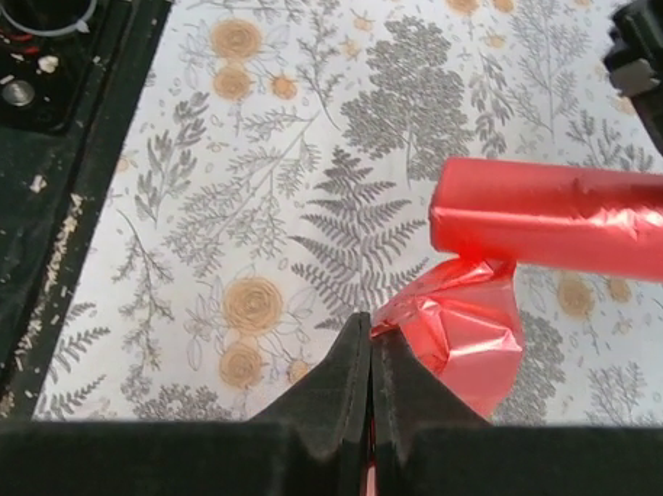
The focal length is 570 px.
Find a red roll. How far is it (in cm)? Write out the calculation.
Location: (598, 221)
Edges: (615, 274), (628, 173)
Size in the image = sqrt((628 - 615)^2 + (274 - 173)^2) = 102 px
Physical size ≈ 3.2 cm
Distance = focal length * physical size / size in the image = 570 * 3.2 / 102 = 17.9 cm
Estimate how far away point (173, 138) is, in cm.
41.4
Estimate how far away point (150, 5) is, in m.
0.450
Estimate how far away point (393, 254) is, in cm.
41.7
